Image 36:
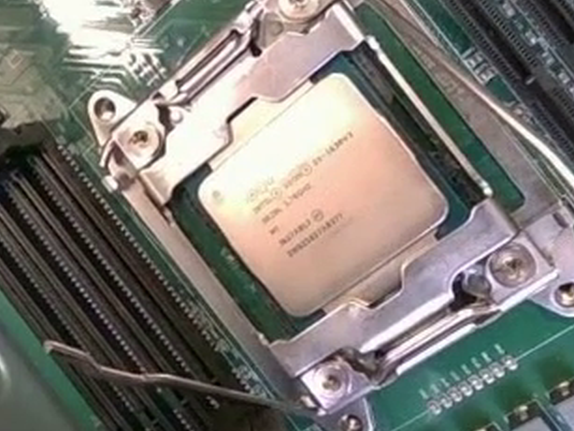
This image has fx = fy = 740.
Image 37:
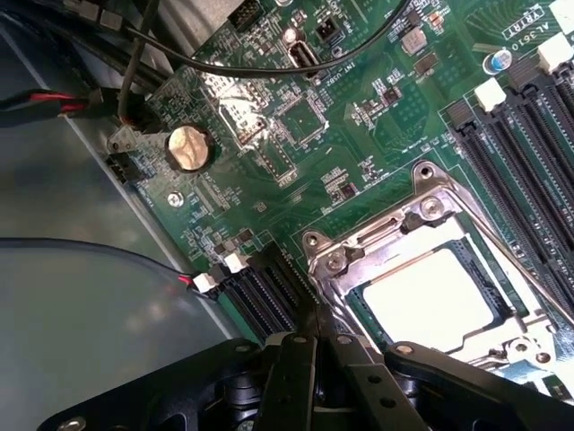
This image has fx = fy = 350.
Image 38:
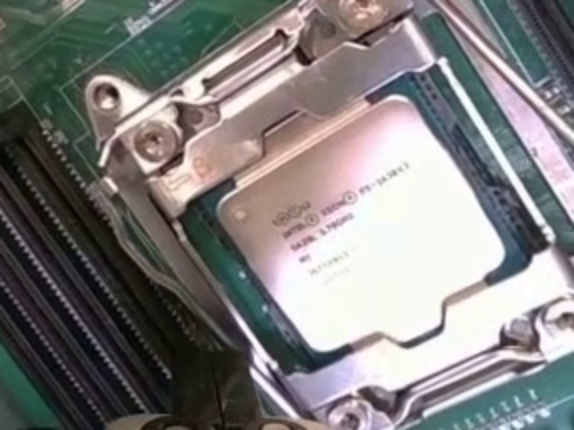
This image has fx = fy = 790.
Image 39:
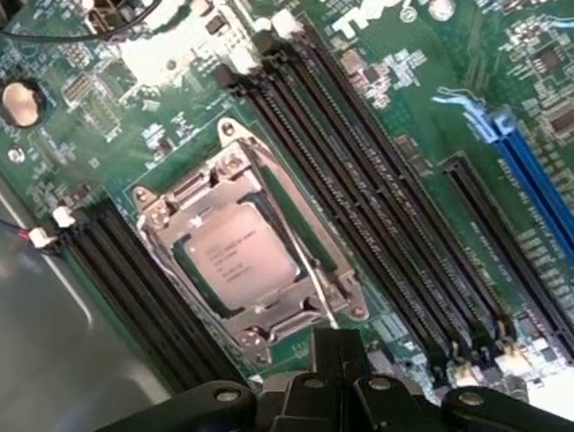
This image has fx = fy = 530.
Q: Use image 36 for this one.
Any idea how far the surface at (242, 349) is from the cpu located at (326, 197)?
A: 1.8 inches
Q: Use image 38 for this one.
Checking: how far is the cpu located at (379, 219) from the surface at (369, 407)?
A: 1.6 inches
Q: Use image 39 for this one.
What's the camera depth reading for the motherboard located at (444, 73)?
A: 7.4 inches
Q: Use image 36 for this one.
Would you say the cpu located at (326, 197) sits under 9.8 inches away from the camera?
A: Yes
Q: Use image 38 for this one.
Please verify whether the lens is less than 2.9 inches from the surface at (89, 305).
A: No
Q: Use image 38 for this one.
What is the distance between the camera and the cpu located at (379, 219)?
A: 6.0 inches
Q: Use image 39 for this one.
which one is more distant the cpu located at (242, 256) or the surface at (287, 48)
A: The cpu located at (242, 256)
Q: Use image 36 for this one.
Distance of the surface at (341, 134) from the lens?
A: 6.2 inches
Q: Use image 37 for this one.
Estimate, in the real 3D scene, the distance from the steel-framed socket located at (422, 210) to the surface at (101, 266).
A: 5.2 inches
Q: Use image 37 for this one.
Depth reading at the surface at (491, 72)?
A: 5.0 inches
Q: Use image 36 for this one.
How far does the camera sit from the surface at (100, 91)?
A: 6.9 inches
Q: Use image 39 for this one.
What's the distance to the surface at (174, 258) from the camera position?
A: 9.7 inches
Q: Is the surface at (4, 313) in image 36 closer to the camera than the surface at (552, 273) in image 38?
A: No
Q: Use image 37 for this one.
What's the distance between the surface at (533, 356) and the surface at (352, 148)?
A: 4.7 inches
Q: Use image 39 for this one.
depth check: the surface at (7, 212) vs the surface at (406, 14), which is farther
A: The surface at (7, 212)
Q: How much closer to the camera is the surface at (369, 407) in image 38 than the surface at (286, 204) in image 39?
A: 2.1 inches
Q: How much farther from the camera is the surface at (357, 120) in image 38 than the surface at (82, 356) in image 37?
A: 1.1 inches
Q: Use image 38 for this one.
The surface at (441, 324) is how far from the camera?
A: 6.3 inches
